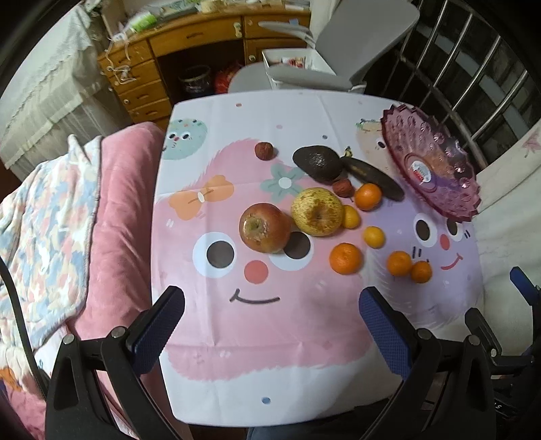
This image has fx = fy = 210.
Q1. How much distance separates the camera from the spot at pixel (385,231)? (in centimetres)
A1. 31.1 cm

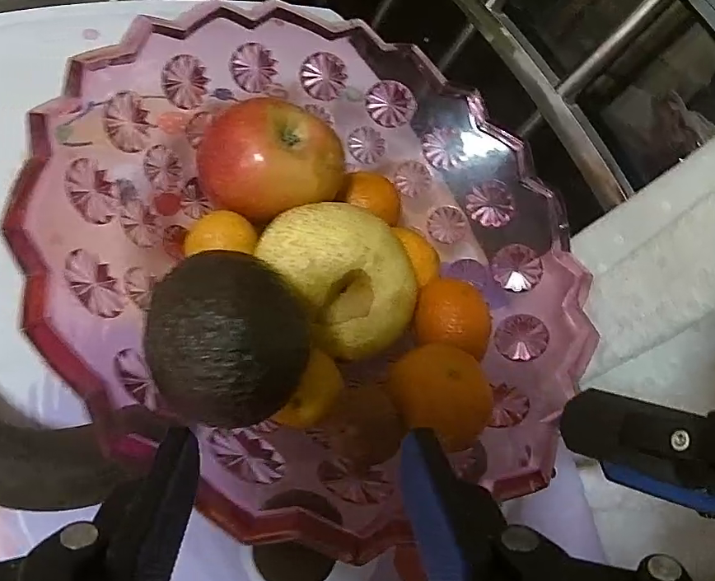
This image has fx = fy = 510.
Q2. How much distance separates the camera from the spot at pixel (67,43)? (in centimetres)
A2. 26.5 cm

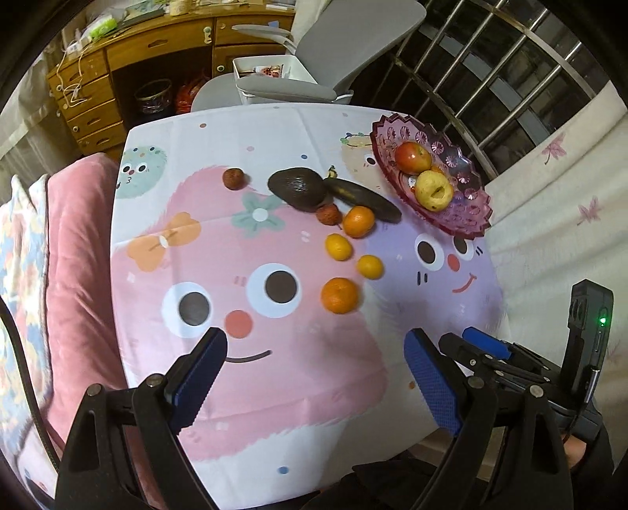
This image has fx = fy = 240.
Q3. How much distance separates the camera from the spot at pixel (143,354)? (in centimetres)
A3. 22.9 cm

